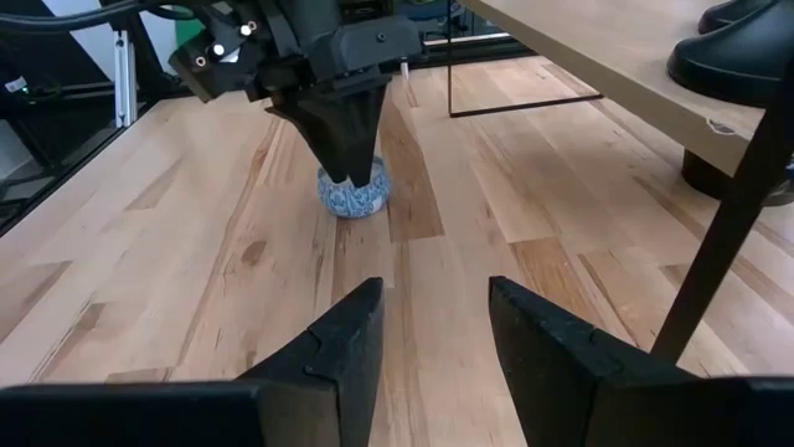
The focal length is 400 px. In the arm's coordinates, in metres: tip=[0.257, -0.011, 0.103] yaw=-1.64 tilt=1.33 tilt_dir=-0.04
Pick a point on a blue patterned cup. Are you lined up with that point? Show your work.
Blue patterned cup: at (351, 203)
Going straight down, the gripper lands: below the image
Error right in the image ≈ -0.065 m
Error up in the image ≈ 0.203 m
Image right, in the arm's axes = (cos(yaw), sin(yaw)) = (cos(-1.64), sin(-1.64)) = (-0.069, -0.998)
Image up, in the arm's axes = (-sin(yaw), cos(yaw)) = (0.998, -0.069)
Move = error right * image right + error up * image up = -0.065 * (-0.069, -0.998) + 0.203 * (0.998, -0.069) = (0.207, 0.051) m
Target = tip + move = (0.257, -0.011) + (0.207, 0.051) = (0.464, 0.040) m
Distance to move = sqrt(0.207^2 + 0.051^2) = 0.213 m
Lined up (within 0.02 m)? 0.213 >= 0.02, so no
